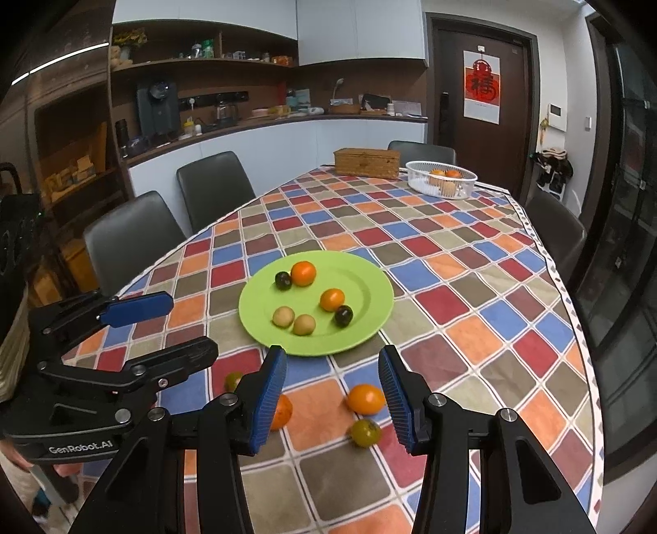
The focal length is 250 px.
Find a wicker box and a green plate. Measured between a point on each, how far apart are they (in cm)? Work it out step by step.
Wicker box: at (352, 162), depth: about 90.3 cm
Green plate: at (366, 286), depth: about 37.6 cm
Offset in the image plane: about 47.5 cm
Depth offset = 90.3 - 37.6 = 52.7 cm
Distance = sqrt(offset in the image plane^2 + depth offset^2) = sqrt(47.5^2 + 52.7^2) = 70.9 cm
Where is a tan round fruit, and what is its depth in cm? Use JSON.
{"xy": [304, 325], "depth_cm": 30.2}
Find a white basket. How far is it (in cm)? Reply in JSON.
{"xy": [430, 184], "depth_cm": 71.6}
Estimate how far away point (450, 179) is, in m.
0.655
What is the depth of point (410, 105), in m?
1.598
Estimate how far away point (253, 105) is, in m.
1.621
